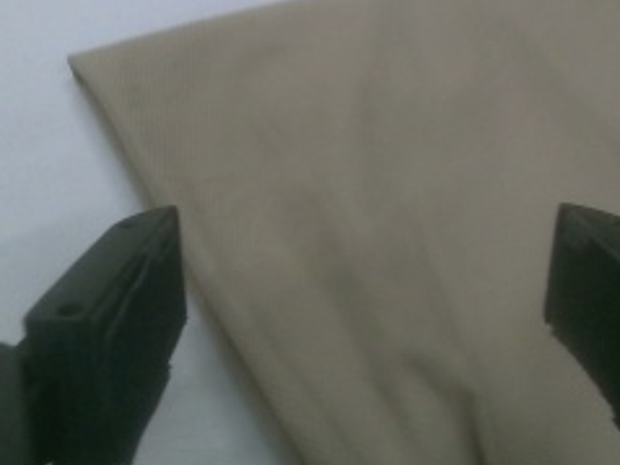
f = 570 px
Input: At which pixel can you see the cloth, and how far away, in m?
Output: (437, 196), 0.14 m
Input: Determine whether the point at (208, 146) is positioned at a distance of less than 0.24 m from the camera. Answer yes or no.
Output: yes
